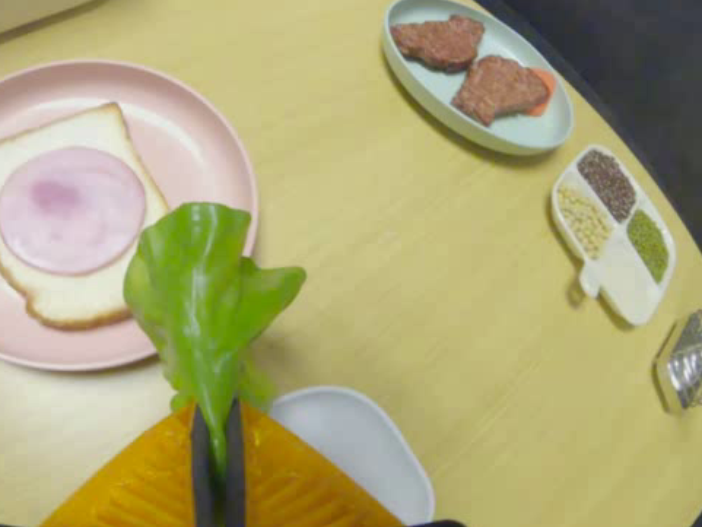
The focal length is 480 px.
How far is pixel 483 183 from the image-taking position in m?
0.366

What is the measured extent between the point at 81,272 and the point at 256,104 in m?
0.192

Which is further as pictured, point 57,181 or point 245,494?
point 57,181

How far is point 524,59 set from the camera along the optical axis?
0.443 m

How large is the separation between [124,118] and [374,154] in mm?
176

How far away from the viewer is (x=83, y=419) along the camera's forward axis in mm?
199

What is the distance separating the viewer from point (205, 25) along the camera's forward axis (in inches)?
13.29

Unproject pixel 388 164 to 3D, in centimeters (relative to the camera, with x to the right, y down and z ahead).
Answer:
(2.9, -8.1, 34.0)

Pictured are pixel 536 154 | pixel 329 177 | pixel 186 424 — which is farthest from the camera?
pixel 536 154

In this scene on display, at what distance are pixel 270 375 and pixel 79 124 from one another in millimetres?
195

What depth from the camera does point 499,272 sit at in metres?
0.338

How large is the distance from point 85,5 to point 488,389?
462 mm

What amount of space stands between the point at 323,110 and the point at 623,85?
0.450 m

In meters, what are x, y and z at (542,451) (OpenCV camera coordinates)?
(0.144, 0.151, 0.296)

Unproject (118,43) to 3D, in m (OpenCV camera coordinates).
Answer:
(-0.169, -0.195, 0.298)

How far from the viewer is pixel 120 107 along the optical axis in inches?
10.07

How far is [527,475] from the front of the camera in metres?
0.286

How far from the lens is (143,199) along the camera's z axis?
22.9 cm

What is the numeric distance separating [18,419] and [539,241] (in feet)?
1.231

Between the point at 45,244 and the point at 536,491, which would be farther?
the point at 536,491

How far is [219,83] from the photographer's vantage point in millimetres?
316

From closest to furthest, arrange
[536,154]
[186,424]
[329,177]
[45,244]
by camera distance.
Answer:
[186,424], [45,244], [329,177], [536,154]

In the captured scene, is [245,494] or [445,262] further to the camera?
[445,262]
